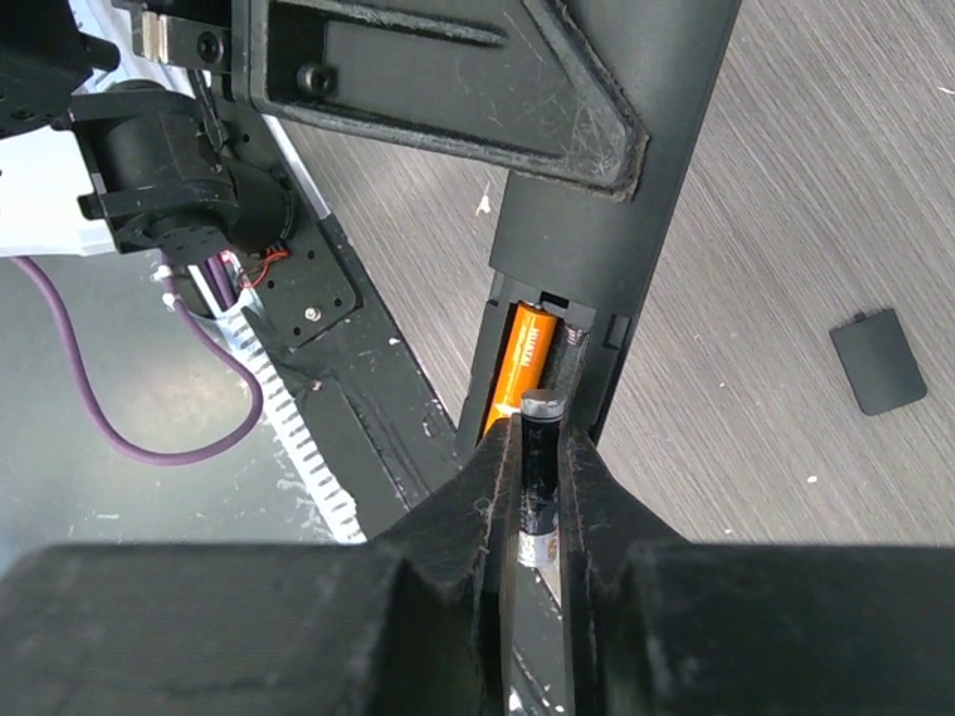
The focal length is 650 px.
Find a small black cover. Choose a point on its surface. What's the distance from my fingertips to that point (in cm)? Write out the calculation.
Where the fingertips would meet: at (539, 433), depth ≈ 14.9 cm
Small black cover: at (876, 357), depth ≈ 38.3 cm
Forward = object depth - fingertip depth = 38.3 - 14.9 = 23.4 cm
Right of the fingertips ≈ 19.6 cm
Down from the fingertips ≈ -1.9 cm
Distance = √(forward² + right² + down²) = √(23.4² + 19.6² + (-1.9)²) = 30.6 cm
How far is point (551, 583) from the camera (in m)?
0.442
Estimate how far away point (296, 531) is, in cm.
48.9
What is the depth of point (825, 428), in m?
0.397
